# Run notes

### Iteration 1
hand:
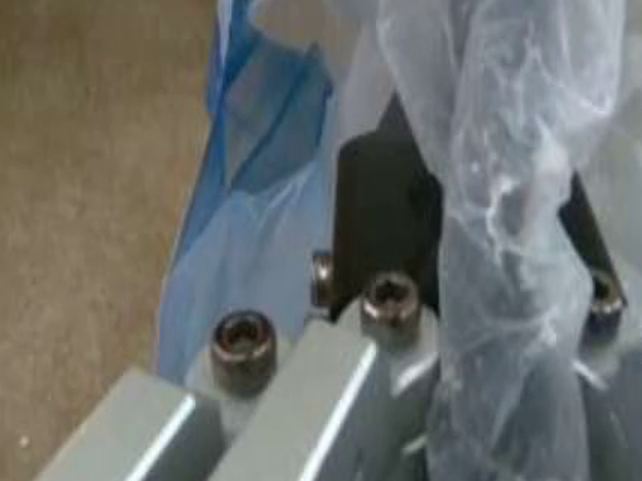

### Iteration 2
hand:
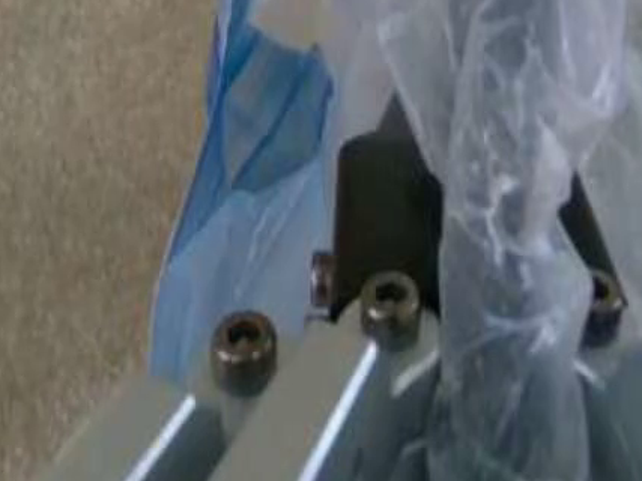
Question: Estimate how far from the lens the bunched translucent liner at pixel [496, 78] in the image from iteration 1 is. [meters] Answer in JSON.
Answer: {"result_m": 0.094}

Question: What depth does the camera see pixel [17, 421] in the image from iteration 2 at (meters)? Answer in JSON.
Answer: {"result_m": 0.391}

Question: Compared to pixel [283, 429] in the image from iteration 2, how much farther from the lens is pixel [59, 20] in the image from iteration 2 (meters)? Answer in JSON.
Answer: {"result_m": 0.364}

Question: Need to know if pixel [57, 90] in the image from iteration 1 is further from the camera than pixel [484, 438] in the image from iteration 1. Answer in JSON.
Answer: {"result": true}

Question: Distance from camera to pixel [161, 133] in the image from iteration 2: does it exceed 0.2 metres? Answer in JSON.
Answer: {"result": true}

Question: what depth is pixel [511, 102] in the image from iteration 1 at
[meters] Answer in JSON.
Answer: {"result_m": 0.093}

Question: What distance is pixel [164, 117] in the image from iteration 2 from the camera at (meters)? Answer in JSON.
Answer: {"result_m": 0.438}

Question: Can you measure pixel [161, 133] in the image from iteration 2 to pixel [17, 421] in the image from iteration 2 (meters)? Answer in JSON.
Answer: {"result_m": 0.137}

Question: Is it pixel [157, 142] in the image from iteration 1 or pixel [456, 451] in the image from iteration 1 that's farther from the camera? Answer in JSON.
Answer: {"result": "pixel [157, 142] in the image from iteration 1"}

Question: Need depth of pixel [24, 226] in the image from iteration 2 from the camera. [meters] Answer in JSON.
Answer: {"result_m": 0.413}

